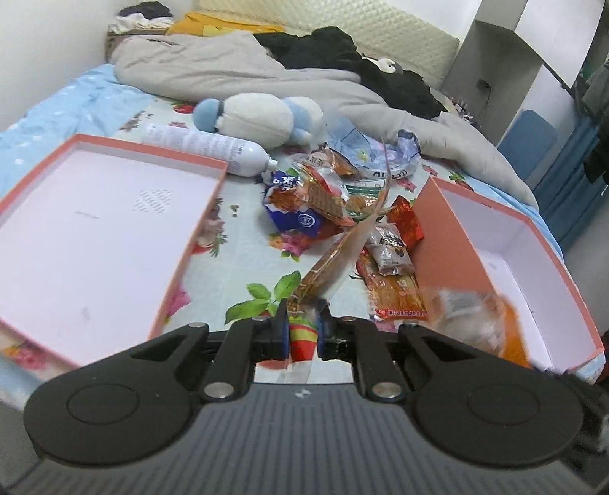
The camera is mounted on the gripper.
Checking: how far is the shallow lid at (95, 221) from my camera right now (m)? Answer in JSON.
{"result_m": 0.307}
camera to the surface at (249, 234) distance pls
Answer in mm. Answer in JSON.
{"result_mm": 383}
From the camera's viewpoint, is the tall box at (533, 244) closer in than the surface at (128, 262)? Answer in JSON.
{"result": false}
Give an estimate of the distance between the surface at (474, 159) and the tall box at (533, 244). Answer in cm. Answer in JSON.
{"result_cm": 42.6}
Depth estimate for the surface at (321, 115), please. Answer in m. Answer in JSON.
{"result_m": 0.539}
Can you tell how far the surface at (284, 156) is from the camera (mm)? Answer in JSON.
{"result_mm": 545}
